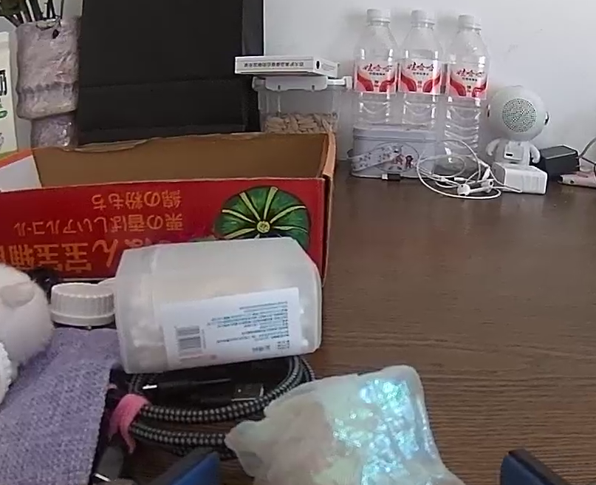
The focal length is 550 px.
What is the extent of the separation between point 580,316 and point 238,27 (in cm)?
54.8

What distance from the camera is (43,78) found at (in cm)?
72.3

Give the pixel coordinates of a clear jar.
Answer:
[216,308]

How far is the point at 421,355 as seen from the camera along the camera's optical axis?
0.27m

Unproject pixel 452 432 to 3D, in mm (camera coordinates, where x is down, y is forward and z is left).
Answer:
(76, 205, -61)

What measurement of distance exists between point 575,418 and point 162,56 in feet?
2.19

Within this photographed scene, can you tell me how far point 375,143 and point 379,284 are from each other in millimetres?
354

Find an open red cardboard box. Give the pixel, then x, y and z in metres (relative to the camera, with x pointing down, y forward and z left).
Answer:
(112, 231), at (-0.010, 0.333, 0.116)

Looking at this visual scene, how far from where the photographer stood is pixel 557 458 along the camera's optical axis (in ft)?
0.60

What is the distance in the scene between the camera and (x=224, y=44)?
2.235 feet

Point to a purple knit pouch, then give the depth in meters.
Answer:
(16, 423), 0.179 meters

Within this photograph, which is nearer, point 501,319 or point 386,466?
point 386,466

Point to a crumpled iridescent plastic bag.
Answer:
[363,475]

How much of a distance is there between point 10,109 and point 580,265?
75.8 centimetres

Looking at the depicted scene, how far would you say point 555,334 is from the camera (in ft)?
0.93

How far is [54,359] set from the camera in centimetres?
23.5

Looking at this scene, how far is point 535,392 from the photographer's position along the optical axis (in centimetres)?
22.9

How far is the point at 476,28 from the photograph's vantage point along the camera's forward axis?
27.46 inches

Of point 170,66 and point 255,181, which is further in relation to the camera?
point 170,66

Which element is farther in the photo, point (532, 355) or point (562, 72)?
point (562, 72)

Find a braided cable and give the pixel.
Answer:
(218,415)

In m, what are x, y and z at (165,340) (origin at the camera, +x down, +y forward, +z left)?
(0.037, 0.208, 0.052)
